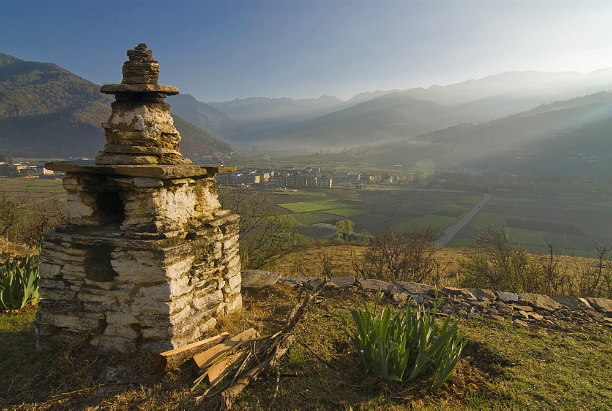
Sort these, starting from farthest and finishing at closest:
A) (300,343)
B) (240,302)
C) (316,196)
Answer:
(316,196)
(240,302)
(300,343)

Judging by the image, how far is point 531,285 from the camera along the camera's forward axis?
827cm

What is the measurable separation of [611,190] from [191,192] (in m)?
65.8

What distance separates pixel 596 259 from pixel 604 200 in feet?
130

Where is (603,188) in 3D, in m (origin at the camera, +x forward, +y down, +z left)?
(48.12, -2.68, -48.14)

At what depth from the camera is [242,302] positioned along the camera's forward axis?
194 inches

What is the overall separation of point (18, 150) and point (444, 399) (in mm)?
64583

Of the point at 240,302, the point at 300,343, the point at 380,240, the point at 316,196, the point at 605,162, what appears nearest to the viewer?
the point at 300,343

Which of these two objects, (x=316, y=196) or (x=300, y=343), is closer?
(x=300, y=343)

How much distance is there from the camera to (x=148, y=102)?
386cm

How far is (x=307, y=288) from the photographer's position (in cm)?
618

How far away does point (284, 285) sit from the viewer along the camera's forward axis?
6.11 metres

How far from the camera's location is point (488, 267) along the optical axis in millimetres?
10781

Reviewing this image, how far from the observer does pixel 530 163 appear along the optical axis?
213 feet

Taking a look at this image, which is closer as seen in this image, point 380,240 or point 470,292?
point 470,292

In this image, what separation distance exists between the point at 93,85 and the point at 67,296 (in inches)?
3265

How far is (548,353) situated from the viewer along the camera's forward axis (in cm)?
414

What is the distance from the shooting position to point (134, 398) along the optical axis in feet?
9.73

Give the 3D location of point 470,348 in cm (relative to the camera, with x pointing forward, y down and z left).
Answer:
(420, 202, -232)

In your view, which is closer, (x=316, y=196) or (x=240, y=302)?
(x=240, y=302)

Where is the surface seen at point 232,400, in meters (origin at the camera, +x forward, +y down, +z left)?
(2.92, 1.92, 0.72)

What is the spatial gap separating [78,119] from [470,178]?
243 feet

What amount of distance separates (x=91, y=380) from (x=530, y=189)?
63.7 metres
